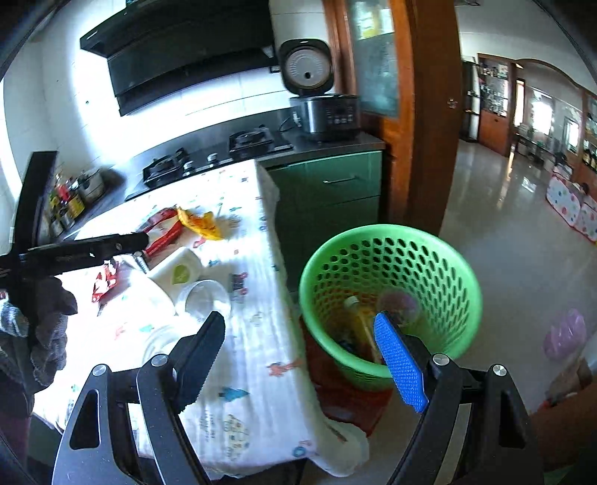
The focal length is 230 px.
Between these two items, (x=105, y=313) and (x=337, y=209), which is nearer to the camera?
(x=105, y=313)

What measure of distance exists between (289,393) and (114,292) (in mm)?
371

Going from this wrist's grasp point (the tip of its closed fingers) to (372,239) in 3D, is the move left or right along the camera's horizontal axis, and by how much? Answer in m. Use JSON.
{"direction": "right", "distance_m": 0.134}

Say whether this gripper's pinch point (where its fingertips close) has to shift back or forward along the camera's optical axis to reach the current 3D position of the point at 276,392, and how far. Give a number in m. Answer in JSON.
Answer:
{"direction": "forward", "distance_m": 0.066}

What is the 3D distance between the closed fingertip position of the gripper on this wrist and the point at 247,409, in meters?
0.14

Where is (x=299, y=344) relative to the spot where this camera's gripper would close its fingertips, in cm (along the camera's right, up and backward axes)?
(0.1, -6.5, -11.5)

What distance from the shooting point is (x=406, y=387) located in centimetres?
6.9

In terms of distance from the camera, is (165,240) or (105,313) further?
(165,240)

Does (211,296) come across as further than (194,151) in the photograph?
No

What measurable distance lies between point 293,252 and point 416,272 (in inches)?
27.66

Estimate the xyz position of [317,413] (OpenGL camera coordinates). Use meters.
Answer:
(0.020, -0.156, -0.185)

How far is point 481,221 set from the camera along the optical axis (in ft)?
5.06

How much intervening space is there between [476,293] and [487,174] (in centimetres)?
330.5

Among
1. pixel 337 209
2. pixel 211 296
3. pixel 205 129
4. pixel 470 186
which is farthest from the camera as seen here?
pixel 470 186

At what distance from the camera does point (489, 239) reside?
1367 mm

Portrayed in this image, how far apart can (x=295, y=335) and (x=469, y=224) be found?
196.6 centimetres

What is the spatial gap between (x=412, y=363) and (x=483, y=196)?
2.74 metres

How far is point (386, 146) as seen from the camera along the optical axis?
0.85 meters

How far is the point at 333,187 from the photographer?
2.905 feet

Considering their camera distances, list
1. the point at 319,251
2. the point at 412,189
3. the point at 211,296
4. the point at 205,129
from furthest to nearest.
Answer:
the point at 205,129 → the point at 412,189 → the point at 319,251 → the point at 211,296

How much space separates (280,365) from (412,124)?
2.733 ft

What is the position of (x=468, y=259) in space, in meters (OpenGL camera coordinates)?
(1.181, -0.037, -1.270)

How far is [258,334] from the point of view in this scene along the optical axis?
0.25 m

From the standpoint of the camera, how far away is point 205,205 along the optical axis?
0.52 meters

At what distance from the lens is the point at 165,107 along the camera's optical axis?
0.91 m

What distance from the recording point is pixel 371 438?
0.65 metres

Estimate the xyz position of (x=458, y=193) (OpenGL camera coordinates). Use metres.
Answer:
(1.666, 0.625, -1.899)
